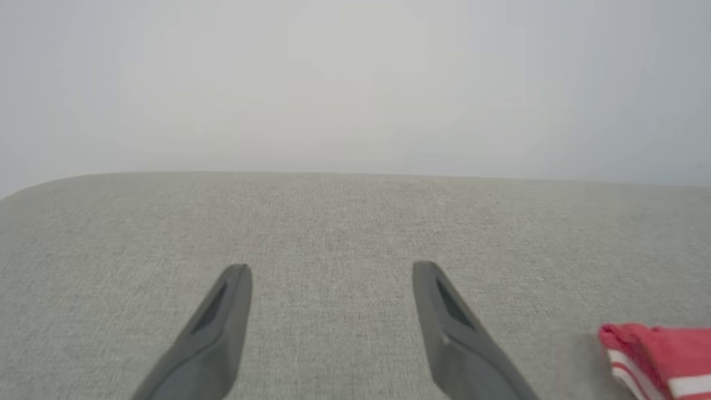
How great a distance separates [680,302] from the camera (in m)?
0.231

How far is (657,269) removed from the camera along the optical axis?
254 millimetres

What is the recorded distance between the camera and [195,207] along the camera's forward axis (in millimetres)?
326

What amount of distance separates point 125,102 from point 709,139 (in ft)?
2.810

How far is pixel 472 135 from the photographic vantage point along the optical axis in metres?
0.588

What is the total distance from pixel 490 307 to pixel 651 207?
7.17 inches

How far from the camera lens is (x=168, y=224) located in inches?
12.02

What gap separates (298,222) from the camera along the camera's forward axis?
30.1 cm

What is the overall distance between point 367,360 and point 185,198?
22.1 centimetres

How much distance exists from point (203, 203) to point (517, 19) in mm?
435

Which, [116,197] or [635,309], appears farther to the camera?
[116,197]

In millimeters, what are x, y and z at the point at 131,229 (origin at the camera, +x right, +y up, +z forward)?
(-173, -22, 301)

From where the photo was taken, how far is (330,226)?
0.972ft

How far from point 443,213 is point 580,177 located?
444mm

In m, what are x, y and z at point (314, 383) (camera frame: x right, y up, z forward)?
(-0.020, -0.087, 0.191)

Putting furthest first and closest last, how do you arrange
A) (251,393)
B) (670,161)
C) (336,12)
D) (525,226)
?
1. (670,161)
2. (336,12)
3. (525,226)
4. (251,393)

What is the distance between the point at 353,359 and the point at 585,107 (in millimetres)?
540

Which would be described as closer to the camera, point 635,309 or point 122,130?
point 635,309

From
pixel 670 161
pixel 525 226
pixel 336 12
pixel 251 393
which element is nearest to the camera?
pixel 251 393

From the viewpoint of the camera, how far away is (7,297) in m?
0.237

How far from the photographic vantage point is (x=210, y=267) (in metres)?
0.260

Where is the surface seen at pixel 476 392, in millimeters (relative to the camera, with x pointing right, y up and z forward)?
(20, -32, 67)
